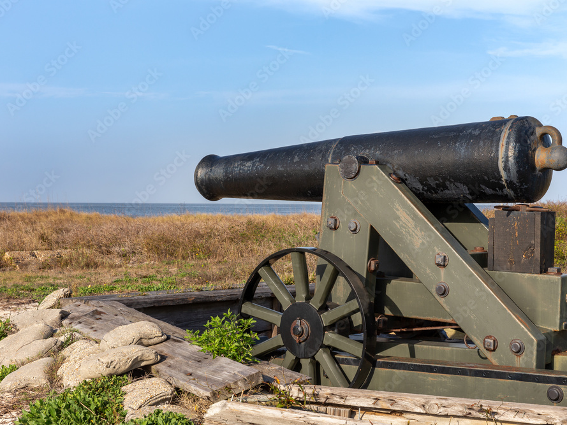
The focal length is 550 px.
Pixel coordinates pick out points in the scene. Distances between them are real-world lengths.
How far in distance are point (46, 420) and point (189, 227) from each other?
435 inches

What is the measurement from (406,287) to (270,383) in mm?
1166

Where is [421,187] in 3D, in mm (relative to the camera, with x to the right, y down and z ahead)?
(937, -168, 3696)

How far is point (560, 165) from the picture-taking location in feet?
10.2

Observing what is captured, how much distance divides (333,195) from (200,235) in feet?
33.3

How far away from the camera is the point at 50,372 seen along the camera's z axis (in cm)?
407

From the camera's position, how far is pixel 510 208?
3.44 metres

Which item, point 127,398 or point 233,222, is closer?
point 127,398

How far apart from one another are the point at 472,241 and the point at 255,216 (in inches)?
543

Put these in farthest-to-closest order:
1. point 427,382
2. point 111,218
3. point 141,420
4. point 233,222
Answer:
1. point 111,218
2. point 233,222
3. point 427,382
4. point 141,420

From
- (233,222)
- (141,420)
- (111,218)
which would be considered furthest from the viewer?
(111,218)

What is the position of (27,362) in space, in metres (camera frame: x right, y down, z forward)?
(-2.01, 1.18, 4.36)

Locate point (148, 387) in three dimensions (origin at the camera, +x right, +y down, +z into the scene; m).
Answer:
(-0.81, 1.05, 3.30)

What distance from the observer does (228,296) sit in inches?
235

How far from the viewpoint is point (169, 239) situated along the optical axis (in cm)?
1326

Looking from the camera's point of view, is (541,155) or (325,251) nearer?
(541,155)

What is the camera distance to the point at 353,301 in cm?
353

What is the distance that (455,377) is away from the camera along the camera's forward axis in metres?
3.28

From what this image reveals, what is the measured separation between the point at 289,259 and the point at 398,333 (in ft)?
23.7

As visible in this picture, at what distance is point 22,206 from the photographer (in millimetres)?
22906

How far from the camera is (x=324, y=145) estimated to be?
4218 mm

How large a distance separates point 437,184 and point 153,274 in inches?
302
